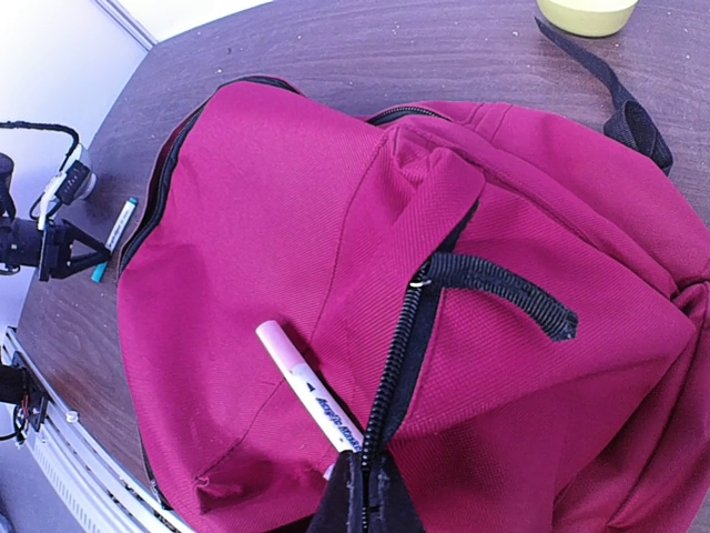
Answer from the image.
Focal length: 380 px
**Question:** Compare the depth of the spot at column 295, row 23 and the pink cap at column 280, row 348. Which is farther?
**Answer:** spot at column 295, row 23

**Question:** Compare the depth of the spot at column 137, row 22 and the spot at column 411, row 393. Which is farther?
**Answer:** spot at column 137, row 22

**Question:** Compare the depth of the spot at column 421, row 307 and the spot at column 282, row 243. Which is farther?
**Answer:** spot at column 282, row 243

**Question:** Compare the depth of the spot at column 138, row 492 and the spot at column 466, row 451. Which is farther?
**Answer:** spot at column 138, row 492

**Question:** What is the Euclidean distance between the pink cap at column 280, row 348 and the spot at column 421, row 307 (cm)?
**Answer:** 10

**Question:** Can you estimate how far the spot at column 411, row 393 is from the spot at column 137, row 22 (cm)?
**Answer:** 97

